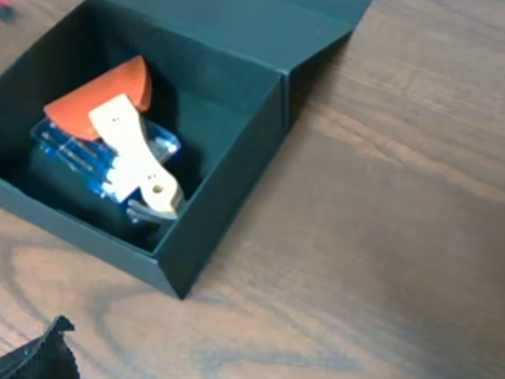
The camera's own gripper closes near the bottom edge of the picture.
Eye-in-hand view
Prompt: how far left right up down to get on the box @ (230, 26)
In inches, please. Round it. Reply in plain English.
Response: Roughly 3 inches left and 1 inch up.

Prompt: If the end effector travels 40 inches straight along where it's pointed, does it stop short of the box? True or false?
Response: false

